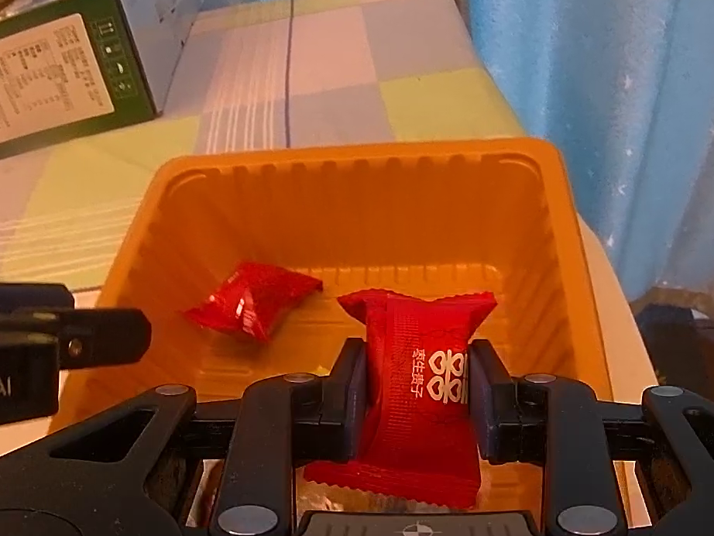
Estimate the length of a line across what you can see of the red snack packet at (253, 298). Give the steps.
Actual size: about 3.4 cm
Edge pixels: (231, 273), (276, 324)
Apparent size = sqrt((276 - 231)^2 + (324 - 273)^2) = 68 px
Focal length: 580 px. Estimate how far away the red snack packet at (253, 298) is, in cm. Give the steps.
Distance from the camera = focal length * actual size / apparent size = 580 * 3.4 / 68 = 29.0 cm
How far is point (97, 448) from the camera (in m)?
0.07
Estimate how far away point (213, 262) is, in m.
0.31
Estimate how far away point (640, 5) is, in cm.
62.8
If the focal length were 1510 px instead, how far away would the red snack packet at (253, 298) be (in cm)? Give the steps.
Distance from the camera = focal length * actual size / apparent size = 1510 * 3.4 / 68 = 75.5 cm
